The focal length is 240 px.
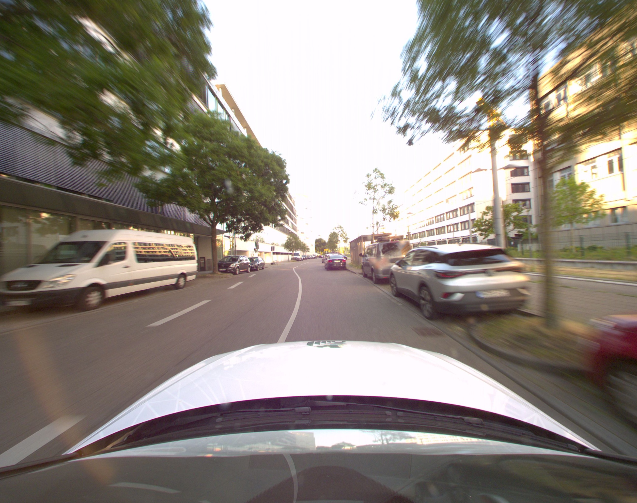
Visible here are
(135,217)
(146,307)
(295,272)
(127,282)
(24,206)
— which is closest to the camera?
(146,307)

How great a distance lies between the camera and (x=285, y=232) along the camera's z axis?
71.2 m

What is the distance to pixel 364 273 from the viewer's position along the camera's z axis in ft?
46.4

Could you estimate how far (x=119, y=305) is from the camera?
802 centimetres

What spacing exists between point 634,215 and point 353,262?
24828mm

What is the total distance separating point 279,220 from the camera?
19.7 m

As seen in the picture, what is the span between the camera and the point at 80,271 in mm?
6975

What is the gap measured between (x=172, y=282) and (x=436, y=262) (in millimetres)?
11002

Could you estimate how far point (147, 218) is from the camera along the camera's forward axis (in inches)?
577

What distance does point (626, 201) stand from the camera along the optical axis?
20.8m

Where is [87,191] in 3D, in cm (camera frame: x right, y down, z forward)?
(-1161, -296, 1226)

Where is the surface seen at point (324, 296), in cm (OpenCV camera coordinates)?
(24, 156, 838)

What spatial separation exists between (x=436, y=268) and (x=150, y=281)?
1015cm

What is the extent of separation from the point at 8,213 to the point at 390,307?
14.7 metres

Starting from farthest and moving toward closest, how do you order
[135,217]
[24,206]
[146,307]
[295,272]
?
[295,272], [135,217], [24,206], [146,307]

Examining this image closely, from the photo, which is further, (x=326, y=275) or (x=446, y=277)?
(x=326, y=275)

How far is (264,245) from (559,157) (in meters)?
45.7

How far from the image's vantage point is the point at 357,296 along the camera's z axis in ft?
26.9

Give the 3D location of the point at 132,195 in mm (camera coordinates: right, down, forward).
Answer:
(-11528, -3428, 15079)

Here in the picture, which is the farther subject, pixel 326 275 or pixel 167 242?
pixel 326 275

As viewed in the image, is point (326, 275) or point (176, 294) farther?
point (326, 275)

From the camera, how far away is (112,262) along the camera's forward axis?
304 inches

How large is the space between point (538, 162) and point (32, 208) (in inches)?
648
